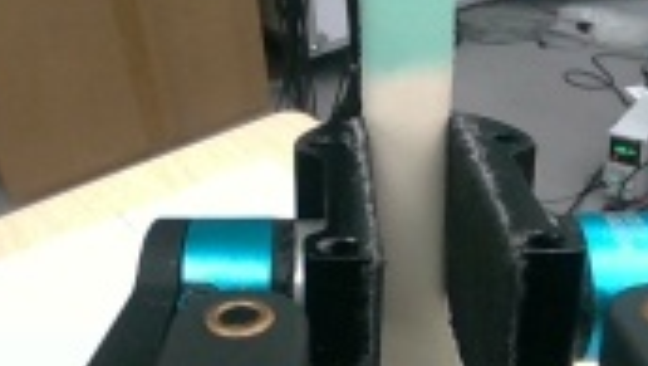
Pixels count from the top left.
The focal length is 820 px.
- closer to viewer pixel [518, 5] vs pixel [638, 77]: pixel [638, 77]
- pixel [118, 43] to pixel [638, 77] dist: 4.7 ft
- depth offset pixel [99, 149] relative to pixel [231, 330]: 6.7 ft
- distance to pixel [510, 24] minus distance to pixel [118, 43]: 2.5 ft
